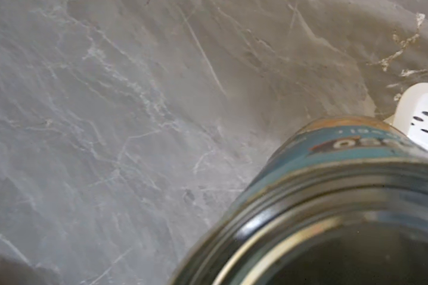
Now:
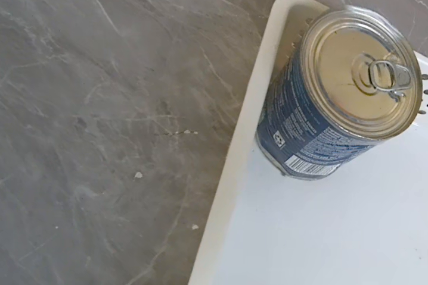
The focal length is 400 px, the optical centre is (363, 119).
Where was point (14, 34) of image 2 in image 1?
[130, 101]
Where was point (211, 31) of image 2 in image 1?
[316, 86]
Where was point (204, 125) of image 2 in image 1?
hidden
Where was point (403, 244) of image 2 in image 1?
out of view
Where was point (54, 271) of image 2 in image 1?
out of view
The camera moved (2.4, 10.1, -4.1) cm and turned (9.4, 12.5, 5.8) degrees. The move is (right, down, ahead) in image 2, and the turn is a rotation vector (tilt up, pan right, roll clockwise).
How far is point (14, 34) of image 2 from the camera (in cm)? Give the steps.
In image 1: (130, 101)
Lens distortion: small, but non-square pixels can throw off triangulation
Depth ≈ 26.4 cm
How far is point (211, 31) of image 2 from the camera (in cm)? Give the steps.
In image 1: (316, 86)
Lens distortion: small, but non-square pixels can throw off triangulation
Depth ≈ 33.0 cm
